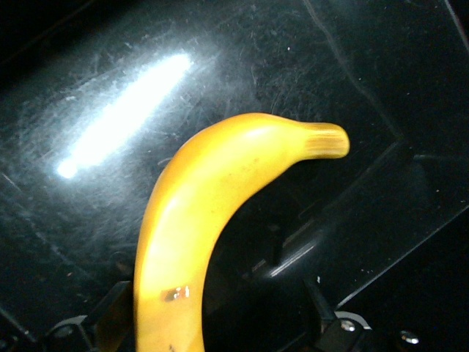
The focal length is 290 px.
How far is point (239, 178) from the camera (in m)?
0.131
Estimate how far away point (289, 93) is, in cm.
15.5
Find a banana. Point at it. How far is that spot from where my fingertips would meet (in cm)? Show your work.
Where the fingertips would meet: at (218, 286), depth ≈ 16.4 cm
Banana: at (198, 235), depth ≈ 12.8 cm
Forward = object depth − fingertip depth = 12.8 − 16.4 = -3.6 cm
Right of the fingertips ≈ -0.7 cm
Down from the fingertips ≈ -3.7 cm
Straight-line distance = √(forward² + right² + down²) = √((-3.6)² + (-0.7)² + (-3.7)²) = 5.2 cm
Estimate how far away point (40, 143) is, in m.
0.140
